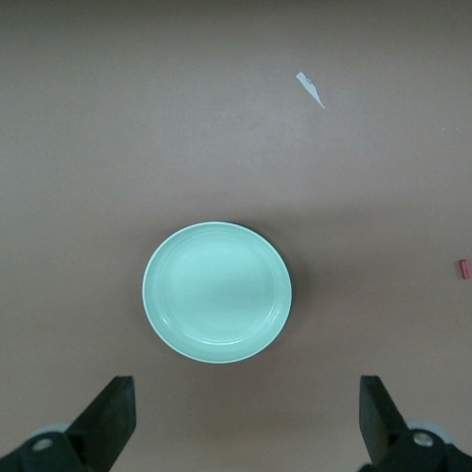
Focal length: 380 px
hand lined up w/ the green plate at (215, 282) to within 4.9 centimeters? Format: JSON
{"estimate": false}

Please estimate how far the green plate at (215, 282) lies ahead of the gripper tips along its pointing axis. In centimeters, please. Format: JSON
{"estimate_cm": 35.7}

